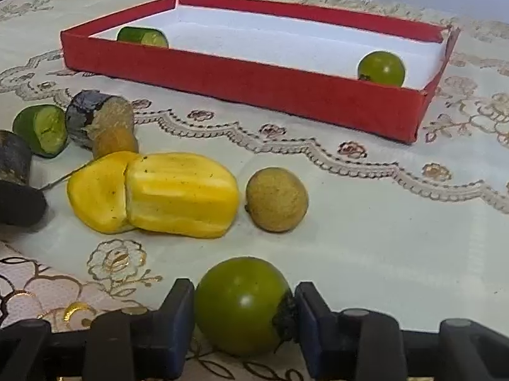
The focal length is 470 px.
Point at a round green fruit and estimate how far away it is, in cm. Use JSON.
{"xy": [243, 304], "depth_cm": 12.6}
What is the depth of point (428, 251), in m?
0.20
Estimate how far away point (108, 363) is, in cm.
7.3
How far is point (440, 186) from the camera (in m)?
0.24
